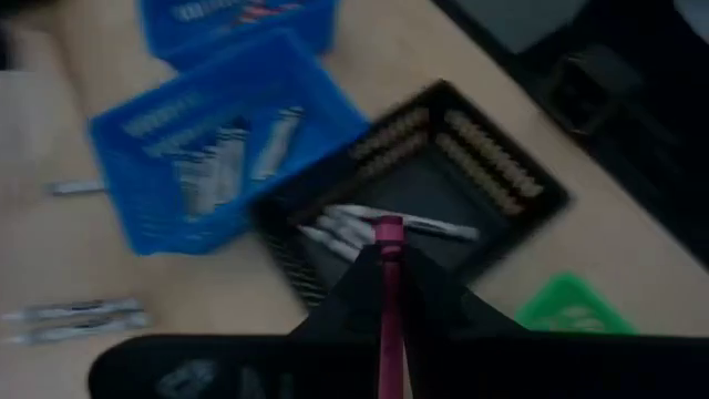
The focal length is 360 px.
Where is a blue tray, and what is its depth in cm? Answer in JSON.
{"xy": [264, 77], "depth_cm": 27.6}
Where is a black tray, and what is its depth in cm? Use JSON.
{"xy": [417, 171], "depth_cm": 26.9}
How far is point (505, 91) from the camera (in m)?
0.294
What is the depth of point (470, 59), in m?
0.310
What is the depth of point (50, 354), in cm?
23.2
